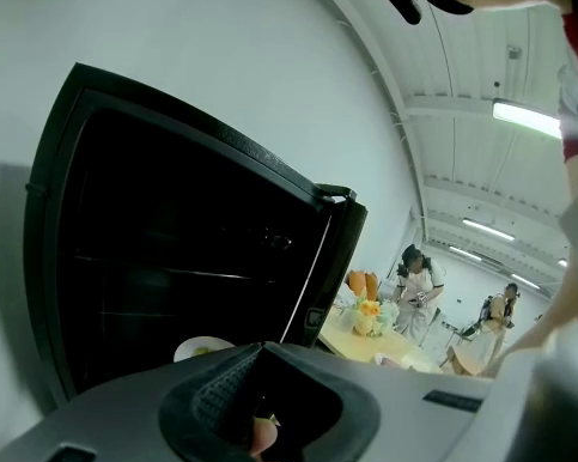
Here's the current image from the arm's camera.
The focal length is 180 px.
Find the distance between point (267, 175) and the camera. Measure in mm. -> 216
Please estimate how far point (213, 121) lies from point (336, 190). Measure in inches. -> 8.1
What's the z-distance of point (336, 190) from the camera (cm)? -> 29.4
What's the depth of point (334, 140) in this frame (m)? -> 1.241
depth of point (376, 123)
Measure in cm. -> 164.2
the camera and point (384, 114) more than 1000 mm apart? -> Yes
